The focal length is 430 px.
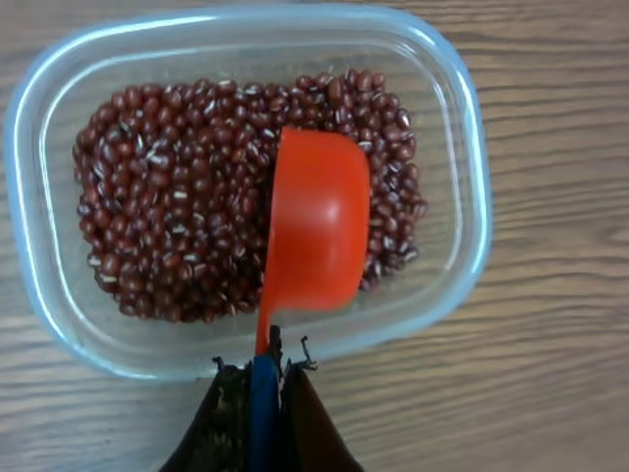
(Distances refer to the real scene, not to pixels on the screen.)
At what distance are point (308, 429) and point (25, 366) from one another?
17.7 centimetres

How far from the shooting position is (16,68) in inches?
7.00

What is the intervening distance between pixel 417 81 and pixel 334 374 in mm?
146

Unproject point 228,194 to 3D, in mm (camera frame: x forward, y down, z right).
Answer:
(163, -16, -33)

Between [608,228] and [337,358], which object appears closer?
[337,358]

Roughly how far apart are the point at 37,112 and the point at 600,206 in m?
0.297

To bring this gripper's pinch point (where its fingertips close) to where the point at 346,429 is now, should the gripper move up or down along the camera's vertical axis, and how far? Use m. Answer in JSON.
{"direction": "down", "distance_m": 0.068}

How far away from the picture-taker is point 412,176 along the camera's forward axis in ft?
0.600

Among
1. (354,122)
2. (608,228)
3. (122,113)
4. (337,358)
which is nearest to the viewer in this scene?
(122,113)

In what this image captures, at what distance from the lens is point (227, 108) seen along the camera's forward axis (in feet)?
0.525

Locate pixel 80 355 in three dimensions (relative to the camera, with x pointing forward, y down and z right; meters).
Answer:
(0.122, 0.036, -0.071)

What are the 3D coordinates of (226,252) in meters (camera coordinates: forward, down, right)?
(0.164, 0.006, -0.035)

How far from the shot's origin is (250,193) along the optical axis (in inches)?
6.44

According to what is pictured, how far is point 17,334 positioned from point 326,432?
0.587 ft

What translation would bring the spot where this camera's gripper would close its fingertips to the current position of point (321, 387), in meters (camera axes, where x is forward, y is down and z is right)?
(0.128, 0.044, 0.012)

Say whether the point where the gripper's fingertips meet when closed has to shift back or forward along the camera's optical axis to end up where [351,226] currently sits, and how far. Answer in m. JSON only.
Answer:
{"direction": "forward", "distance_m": 0.029}

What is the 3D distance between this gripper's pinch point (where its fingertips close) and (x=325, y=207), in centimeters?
5.1

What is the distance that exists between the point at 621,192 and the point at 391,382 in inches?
7.29

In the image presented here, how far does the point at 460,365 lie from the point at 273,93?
0.590ft

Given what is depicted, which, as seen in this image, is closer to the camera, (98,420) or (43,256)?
(43,256)

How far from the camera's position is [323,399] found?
0.732 ft

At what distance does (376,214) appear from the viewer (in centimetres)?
18.2

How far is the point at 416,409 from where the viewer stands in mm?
239

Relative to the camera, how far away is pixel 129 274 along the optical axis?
0.505 ft

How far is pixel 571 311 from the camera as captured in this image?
267 mm

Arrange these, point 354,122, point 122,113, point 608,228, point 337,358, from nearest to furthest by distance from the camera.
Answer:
point 122,113 → point 354,122 → point 337,358 → point 608,228
